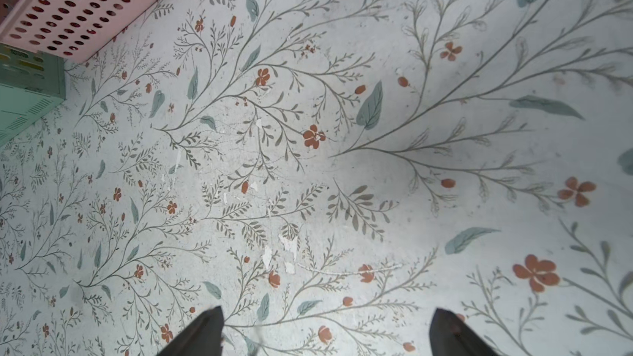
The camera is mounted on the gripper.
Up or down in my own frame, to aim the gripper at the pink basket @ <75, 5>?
Up
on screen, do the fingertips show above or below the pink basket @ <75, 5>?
Below
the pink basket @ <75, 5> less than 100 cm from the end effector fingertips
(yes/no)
Yes
